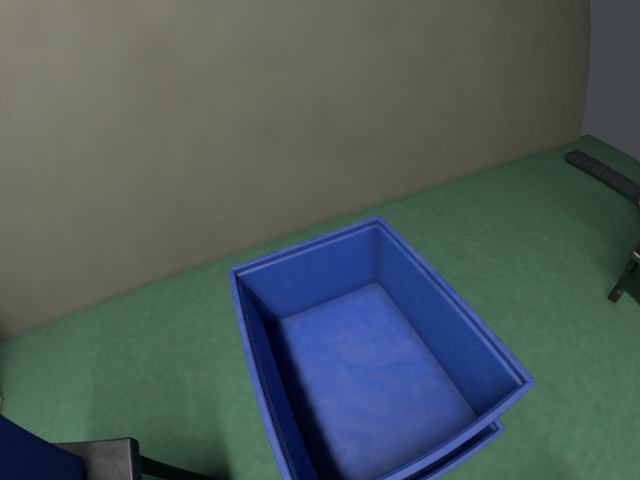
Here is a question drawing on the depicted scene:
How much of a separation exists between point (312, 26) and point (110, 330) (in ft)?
6.693

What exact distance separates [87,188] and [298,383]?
1.426 metres

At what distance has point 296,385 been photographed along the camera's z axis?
0.696 m

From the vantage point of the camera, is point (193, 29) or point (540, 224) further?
point (540, 224)

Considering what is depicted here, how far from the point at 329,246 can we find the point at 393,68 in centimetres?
124.9

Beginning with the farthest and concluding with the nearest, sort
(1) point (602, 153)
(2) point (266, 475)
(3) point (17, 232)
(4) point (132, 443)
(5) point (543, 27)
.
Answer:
(1) point (602, 153) > (5) point (543, 27) > (3) point (17, 232) > (2) point (266, 475) > (4) point (132, 443)

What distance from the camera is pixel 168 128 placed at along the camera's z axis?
1160mm

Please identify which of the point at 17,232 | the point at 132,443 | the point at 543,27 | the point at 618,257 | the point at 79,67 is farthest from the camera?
the point at 543,27

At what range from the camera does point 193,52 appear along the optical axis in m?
1.002

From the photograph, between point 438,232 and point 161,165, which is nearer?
point 161,165

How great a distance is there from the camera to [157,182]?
4.205 feet

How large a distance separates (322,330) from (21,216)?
6.007 feet

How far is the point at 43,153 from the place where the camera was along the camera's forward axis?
89.9cm

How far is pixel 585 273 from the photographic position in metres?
1.095

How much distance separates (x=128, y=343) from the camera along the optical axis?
122.3cm

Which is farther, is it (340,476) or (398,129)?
(398,129)

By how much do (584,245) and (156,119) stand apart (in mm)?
2600

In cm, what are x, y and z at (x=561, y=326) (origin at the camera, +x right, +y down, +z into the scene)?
(113.4, 40.6, 92.4)

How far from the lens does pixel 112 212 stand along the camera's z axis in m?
1.251

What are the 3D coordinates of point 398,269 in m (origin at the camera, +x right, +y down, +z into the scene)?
(0.219, 0.082, 0.758)

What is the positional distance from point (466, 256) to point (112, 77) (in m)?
2.033

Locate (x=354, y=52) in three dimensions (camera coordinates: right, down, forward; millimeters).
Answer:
(185, -1007, 1264)

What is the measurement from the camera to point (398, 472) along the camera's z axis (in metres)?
0.303
